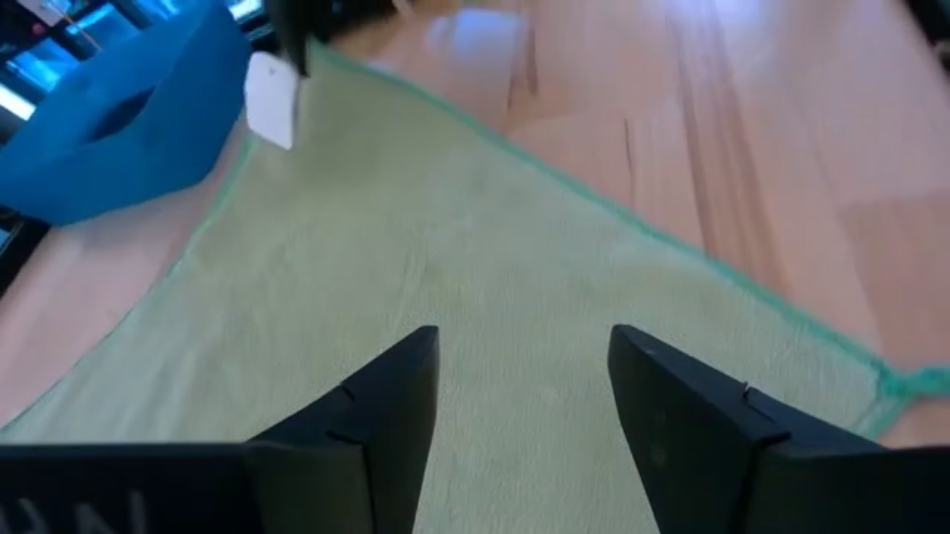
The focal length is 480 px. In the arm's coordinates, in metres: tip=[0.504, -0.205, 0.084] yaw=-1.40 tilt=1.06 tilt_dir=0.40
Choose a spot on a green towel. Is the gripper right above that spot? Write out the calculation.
Green towel: pixel (383, 230)
Spot straight below the gripper: (592, 456)
Error right in the picture ≈ -0.100 m
Error up in the picture ≈ 0.137 m
Picture right, in the arm's axes = (cos(yaw), sin(yaw)) = (cos(-1.40), sin(-1.40)) = (0.170, -0.985)
Picture up, in the arm's axes = (-sin(yaw), cos(yaw)) = (0.985, 0.170)
Move = error right · picture right + error up · picture up = -0.100 · (0.170, -0.985) + 0.137 · (0.985, 0.170) = (0.118, 0.122) m
Target = tip + move = (0.504, -0.205) + (0.118, 0.122) = (0.622, -0.083) m
Distance to move = √(0.118² + 0.122²) = 0.170 m
Lined up (within 0.02 m)? 0.170 ≥ 0.02, so no
